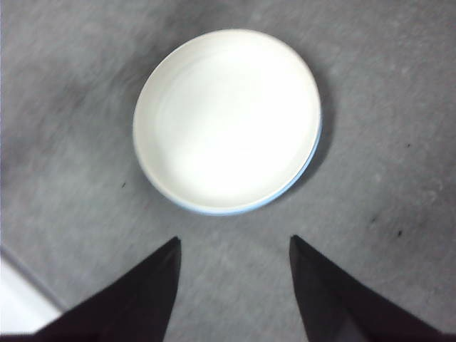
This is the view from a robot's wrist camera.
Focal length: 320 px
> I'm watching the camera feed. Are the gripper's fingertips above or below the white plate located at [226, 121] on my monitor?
below
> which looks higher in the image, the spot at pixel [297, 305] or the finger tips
the finger tips
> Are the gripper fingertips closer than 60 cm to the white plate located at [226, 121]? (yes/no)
yes
